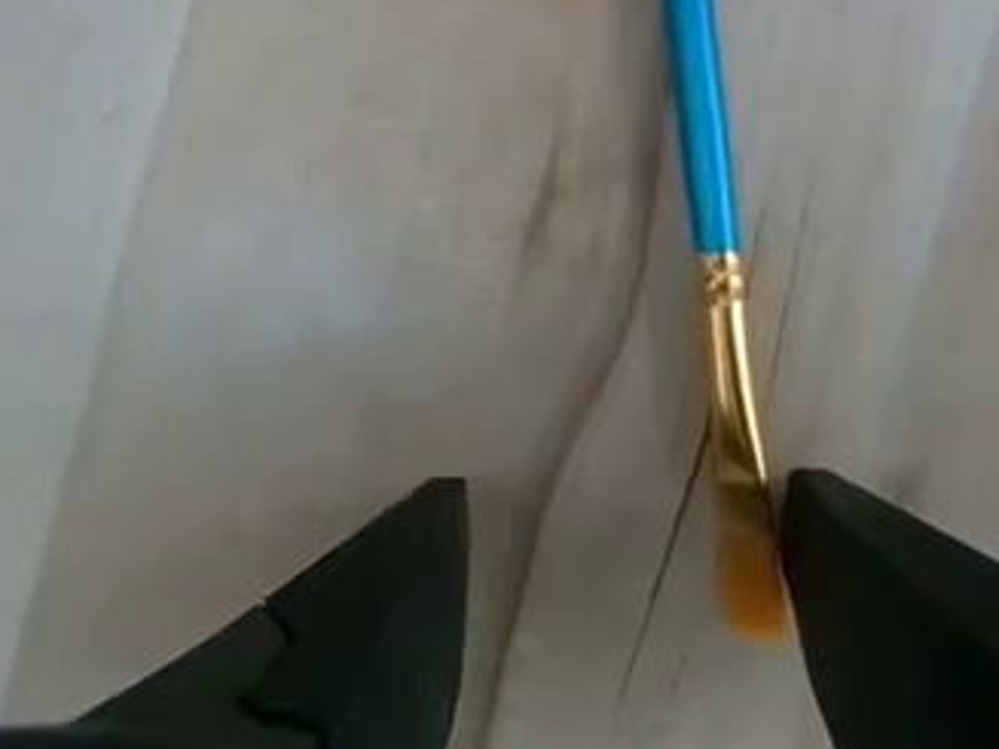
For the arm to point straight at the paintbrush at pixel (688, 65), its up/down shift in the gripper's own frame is 48 mm up.
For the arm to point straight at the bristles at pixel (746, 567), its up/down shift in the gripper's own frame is 4 mm down.
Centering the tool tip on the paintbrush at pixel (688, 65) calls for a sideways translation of 4 mm right.
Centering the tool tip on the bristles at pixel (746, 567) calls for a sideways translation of 10 mm right.
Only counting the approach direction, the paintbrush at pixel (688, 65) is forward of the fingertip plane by 14 mm.
